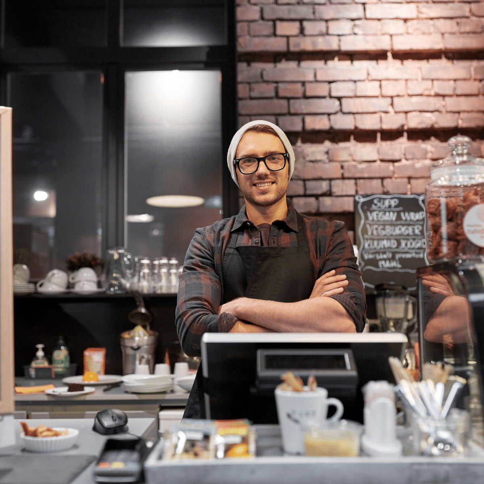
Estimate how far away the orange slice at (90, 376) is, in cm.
263.5
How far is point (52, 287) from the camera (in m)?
2.916
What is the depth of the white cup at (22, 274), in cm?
296.3
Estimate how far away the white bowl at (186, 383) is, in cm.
248.4
